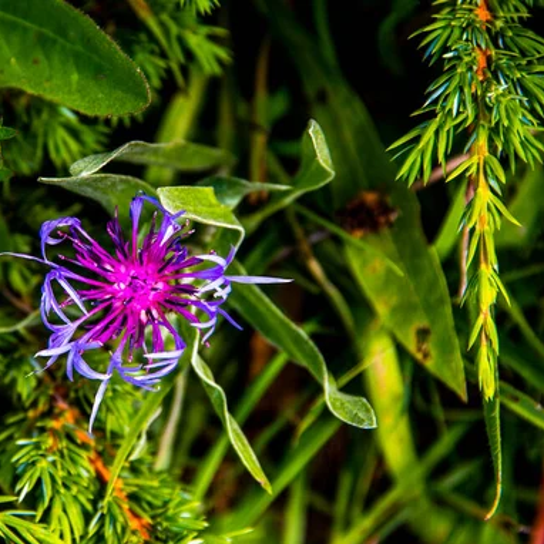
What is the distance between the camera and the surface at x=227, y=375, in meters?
0.290 m
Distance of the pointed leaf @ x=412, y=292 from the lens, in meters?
0.256 m
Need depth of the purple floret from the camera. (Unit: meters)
0.230 m
